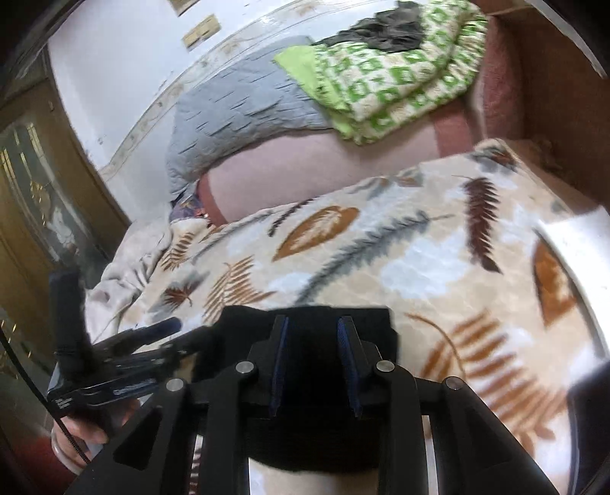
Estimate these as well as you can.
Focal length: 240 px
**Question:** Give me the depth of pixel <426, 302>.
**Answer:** 8.4 in.

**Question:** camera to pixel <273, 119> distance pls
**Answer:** 18.9 in.

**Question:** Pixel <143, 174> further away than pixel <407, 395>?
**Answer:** Yes.

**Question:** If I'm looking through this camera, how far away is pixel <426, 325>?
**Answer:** 7.7 in.

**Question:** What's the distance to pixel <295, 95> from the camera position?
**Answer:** 16.9 in.

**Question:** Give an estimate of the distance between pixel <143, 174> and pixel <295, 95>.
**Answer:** 42.3 in.

